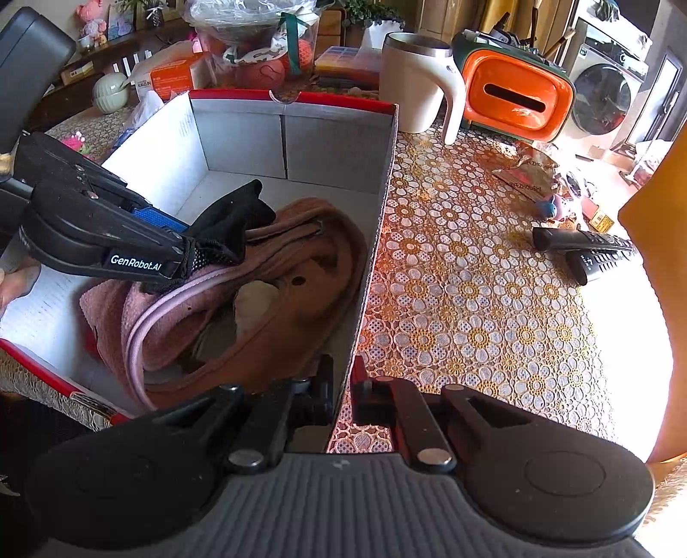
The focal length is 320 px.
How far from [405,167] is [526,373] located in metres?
0.262

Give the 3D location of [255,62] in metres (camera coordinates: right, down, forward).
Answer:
(-0.132, -0.349, 0.398)

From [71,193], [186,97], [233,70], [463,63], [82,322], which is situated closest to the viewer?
[71,193]

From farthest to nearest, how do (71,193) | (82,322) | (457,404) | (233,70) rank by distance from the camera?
(233,70)
(82,322)
(71,193)
(457,404)

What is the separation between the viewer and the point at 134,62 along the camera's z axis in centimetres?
125.9

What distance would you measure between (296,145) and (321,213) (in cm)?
9.6

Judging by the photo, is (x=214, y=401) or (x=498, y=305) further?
(x=498, y=305)

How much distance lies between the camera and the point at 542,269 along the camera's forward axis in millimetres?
286

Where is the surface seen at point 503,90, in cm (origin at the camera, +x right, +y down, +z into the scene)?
(23.3, -27.9, 35.2)

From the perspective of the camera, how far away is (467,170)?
1.198ft

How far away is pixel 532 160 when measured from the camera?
1.109 ft

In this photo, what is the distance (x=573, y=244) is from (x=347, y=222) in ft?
0.813

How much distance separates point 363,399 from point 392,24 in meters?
1.759

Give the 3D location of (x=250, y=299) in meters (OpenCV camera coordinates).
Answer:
(-0.060, 0.009, 0.209)

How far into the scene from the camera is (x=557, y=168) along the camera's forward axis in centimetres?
33.2

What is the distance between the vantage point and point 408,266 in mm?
280

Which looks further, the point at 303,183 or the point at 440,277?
the point at 303,183

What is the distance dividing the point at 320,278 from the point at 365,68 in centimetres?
41.8

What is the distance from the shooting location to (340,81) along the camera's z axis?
0.470 meters

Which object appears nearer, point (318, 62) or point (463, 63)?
point (463, 63)

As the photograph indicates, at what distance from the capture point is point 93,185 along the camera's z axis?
0.147 m

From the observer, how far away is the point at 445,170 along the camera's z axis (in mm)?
360

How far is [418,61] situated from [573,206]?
10.19 inches
